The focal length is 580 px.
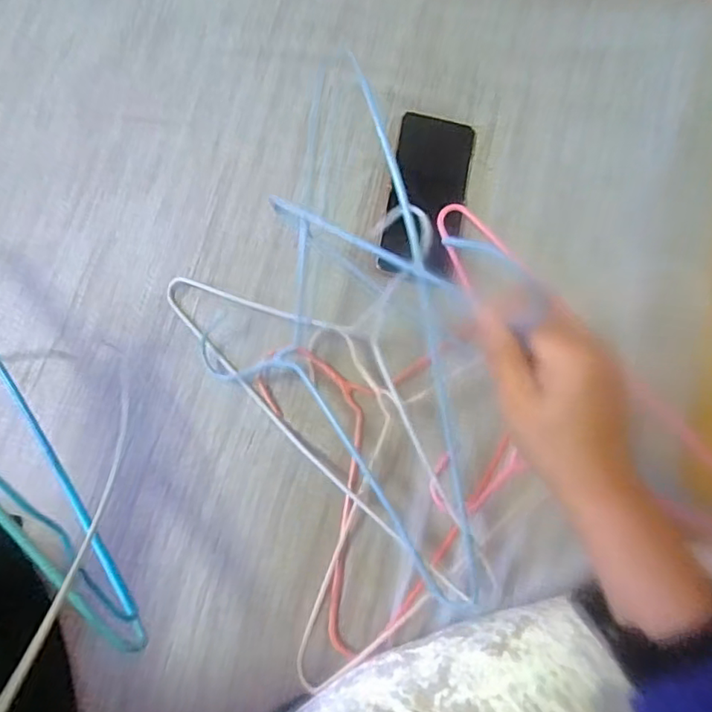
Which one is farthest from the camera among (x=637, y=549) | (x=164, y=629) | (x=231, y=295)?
(x=231, y=295)

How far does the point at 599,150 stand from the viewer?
57.3 centimetres

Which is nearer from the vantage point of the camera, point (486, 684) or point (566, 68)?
point (486, 684)

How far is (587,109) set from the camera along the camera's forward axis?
58.0cm

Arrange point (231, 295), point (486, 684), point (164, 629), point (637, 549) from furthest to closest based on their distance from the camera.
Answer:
1. point (231, 295)
2. point (164, 629)
3. point (486, 684)
4. point (637, 549)

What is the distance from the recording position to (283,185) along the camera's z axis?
1.838 ft

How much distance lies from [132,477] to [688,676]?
416 millimetres

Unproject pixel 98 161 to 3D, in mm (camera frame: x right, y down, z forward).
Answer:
(-256, -194, 579)

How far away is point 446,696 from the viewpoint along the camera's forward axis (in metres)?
0.378

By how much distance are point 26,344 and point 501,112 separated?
1.665 ft

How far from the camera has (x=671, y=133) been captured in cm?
57.0

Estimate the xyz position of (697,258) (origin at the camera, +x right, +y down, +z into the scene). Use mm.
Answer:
(331, -94, 552)

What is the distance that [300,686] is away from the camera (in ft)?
1.540

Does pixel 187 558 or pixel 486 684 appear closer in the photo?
pixel 486 684

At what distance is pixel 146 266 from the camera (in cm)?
54.9

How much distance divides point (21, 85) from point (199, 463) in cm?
43.5

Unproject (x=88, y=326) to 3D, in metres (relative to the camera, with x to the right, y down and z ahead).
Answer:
(-0.245, -0.027, 0.534)

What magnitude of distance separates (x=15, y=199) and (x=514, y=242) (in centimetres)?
49.0

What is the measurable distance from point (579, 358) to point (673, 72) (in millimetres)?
445

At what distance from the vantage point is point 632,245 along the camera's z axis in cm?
55.3

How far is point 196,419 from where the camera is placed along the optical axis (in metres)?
0.506

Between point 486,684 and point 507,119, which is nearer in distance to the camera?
point 486,684

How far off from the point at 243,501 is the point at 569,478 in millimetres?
287
